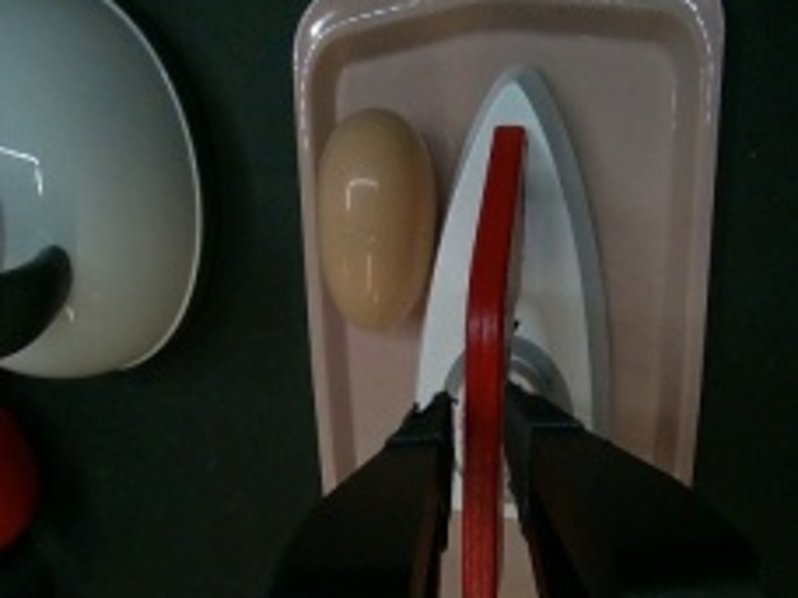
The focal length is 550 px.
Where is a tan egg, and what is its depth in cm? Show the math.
Location: (365, 208)
Edge pixels: (320, 220), (435, 220)
Span in pixels = 435 - 320 = 115 px
Actual span ≈ 4.3 cm
Depth = focal length · actual span / span in pixels = 550 · 4.3 / 115 = 20.6 cm
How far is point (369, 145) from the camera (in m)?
0.19
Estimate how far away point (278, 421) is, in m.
0.26
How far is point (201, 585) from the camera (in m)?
0.30
